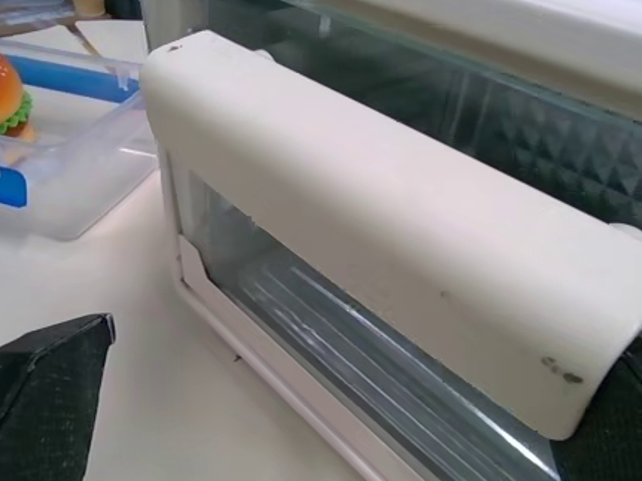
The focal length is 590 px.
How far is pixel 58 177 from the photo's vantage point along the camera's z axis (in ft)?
1.060

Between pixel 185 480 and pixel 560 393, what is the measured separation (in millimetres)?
181

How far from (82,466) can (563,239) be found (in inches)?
3.09

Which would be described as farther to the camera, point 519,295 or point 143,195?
point 143,195

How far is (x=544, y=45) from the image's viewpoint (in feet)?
0.388

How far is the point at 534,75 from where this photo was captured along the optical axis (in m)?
0.124

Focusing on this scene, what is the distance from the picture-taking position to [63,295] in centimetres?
30.7

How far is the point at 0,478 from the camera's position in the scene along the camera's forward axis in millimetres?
60

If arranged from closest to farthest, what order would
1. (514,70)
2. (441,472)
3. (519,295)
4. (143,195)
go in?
(519,295), (514,70), (441,472), (143,195)

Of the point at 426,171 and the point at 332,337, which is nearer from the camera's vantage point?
the point at 426,171

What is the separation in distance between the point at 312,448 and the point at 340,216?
0.159 m

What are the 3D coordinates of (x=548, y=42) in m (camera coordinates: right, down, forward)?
(0.043, -0.038, 0.117)

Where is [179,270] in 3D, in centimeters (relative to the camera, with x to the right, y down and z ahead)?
(-6.6, 1.4, 27.2)

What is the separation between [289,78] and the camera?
13.0 centimetres

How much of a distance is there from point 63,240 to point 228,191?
0.829 ft

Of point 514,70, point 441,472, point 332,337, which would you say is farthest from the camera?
point 332,337

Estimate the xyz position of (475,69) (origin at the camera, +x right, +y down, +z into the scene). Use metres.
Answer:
(0.034, -0.038, 0.136)

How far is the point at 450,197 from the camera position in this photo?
0.096 m

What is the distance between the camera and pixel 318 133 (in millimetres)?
113

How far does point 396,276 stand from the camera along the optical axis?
98 millimetres

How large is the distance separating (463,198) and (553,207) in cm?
1.3

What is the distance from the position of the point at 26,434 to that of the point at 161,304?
0.796 feet
